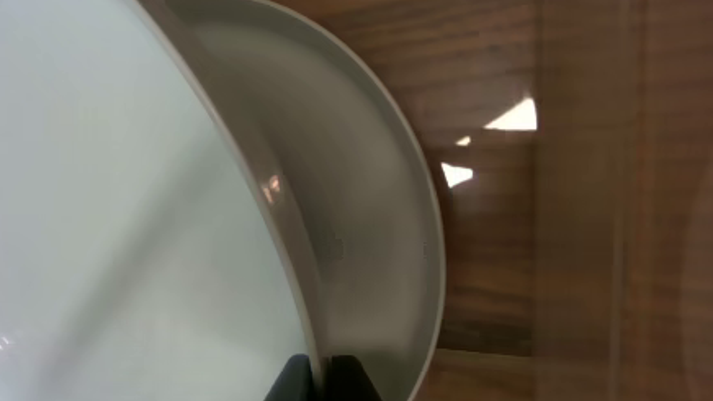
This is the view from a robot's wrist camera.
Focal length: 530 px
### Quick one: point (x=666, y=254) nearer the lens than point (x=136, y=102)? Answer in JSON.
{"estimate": false}

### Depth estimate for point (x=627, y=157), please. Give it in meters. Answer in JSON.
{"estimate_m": 0.179}

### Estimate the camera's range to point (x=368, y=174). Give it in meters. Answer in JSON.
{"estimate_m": 0.190}

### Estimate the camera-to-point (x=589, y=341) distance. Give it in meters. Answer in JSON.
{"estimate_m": 0.185}

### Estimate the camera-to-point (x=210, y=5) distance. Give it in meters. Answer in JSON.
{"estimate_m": 0.199}

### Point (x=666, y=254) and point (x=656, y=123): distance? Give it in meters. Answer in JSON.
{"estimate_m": 0.042}

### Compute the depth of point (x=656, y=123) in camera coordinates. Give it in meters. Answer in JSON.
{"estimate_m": 0.176}

